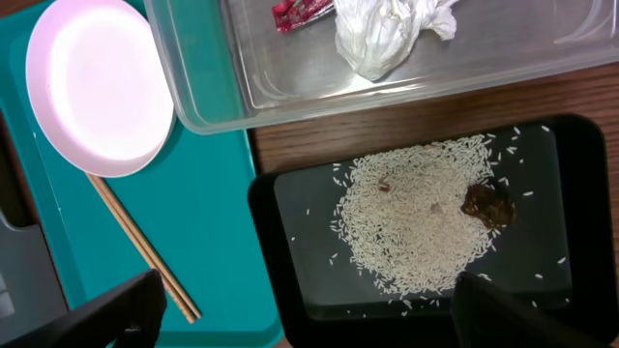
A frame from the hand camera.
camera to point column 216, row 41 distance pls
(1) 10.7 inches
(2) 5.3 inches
(1) 10.7 inches
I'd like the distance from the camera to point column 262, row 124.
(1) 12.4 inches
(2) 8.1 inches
(2) 8.1 inches
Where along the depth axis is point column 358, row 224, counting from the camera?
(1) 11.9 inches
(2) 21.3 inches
(1) 11.9 inches
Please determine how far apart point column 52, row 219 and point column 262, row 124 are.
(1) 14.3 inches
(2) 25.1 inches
(1) 14.3 inches
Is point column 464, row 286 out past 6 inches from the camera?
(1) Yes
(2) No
(2) No
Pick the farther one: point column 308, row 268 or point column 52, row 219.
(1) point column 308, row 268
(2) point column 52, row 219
(2) point column 52, row 219
